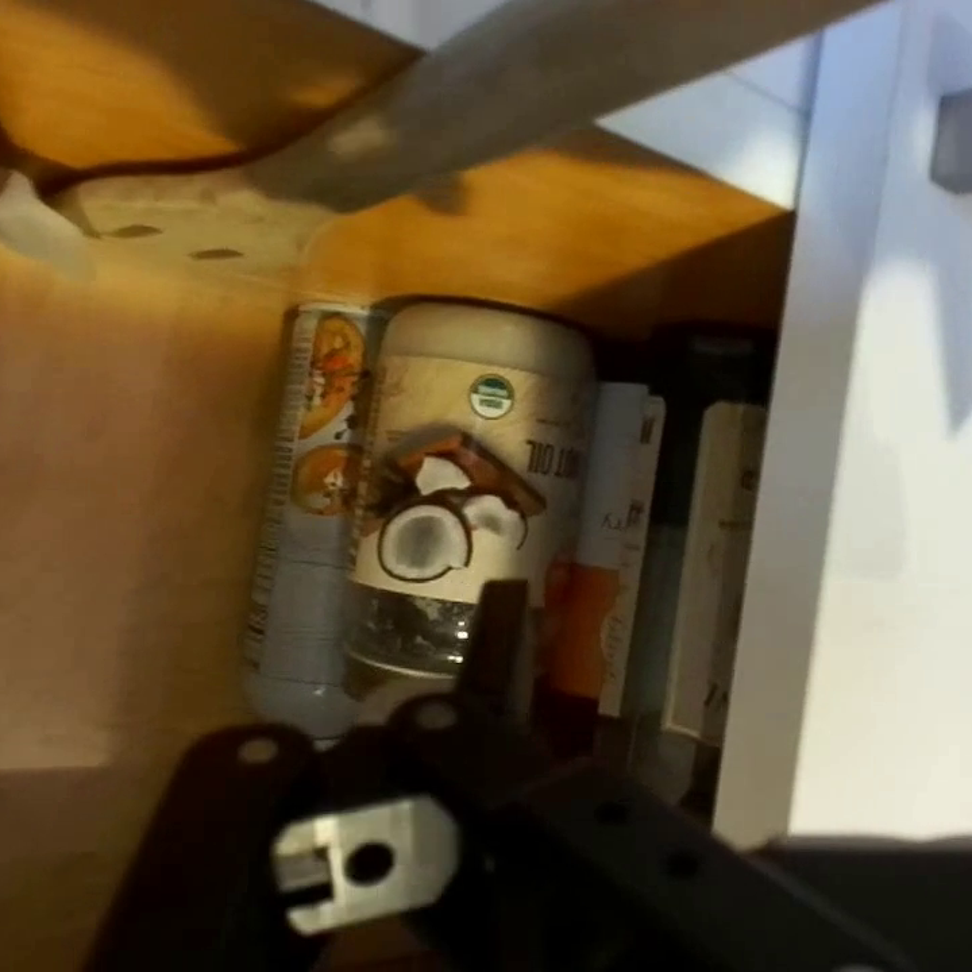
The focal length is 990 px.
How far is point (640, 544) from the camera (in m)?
0.314
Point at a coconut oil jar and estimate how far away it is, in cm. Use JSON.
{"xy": [481, 393], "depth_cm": 30.9}
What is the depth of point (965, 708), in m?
0.206
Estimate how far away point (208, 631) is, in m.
0.389
